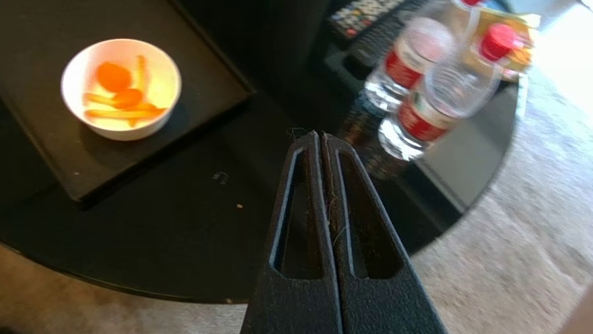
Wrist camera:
Tell me if the tray @ column 28, row 2 is farther away than the dish @ column 128, row 131. Answer: Yes
Report the depth value at the spot at pixel column 477, row 265. Answer: 102.1 centimeters
Camera-to-scraps @ column 118, row 97 range? Answer: 47.9 centimeters
Which sits closer to the camera, the spot at pixel column 39, row 323 or the spot at pixel column 168, row 261, in this frame? Answer: The spot at pixel column 168, row 261
Report the depth value at the spot at pixel column 303, row 90. Answer: 55.7 centimeters
Please tell me the depth of the spot at pixel column 201, row 268 as seen from the camera. Answer: 43.3 centimeters
How far away does the spot at pixel column 29, row 219 sit from the point where this was shot? Answer: 41.8 centimeters
